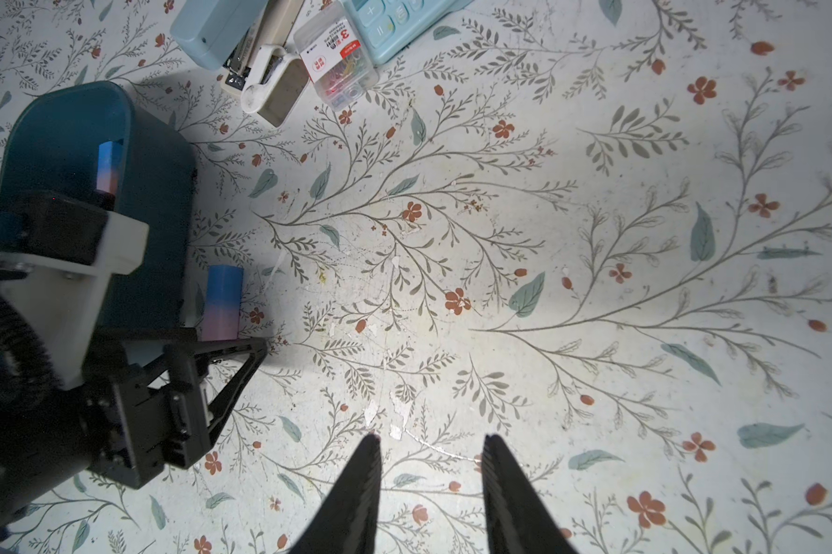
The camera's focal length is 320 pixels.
How much more must the gripper move forward for its fingers to be level with the light blue calculator? Roughly is fine.
Answer:
25 cm
Work out how much the end effector should move sideways and vertically to point at the light blue calculator. Roughly is fine.
Answer:
4 cm left; 14 cm up
